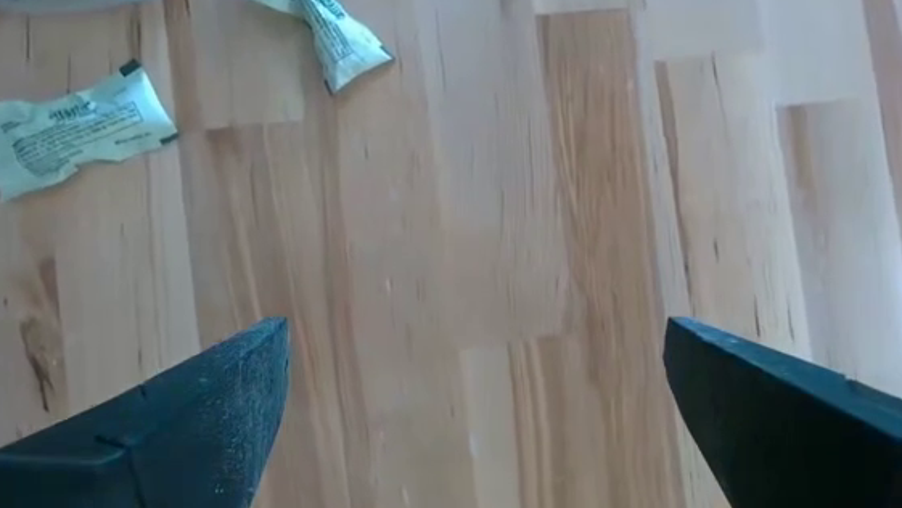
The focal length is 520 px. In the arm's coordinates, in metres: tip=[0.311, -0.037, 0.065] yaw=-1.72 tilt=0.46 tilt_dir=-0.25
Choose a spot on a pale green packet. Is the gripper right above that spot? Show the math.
Pale green packet: at (103, 124)
Going straight down, the gripper lands at: (452, 320)
Error right in the image ≈ -0.118 m
Error up in the image ≈ 0.064 m
Image right, in the arm's axes = (cos(yaw), sin(yaw)) = (cos(-1.72), sin(-1.72)) = (-0.149, -0.989)
Image up, in the arm's axes = (-sin(yaw), cos(yaw)) = (0.989, -0.149)
Move = error right × image right + error up × image up = -0.118 × (-0.149, -0.989) + 0.064 × (0.989, -0.149) = (0.081, 0.107) m
Target = tip + move = (0.311, -0.037) + (0.081, 0.107) = (0.392, 0.070) m
Length of the move = √(0.081² + 0.107²) = 0.134 m
Lined up (within 0.02 m)? 0.134 ≥ 0.02, so no
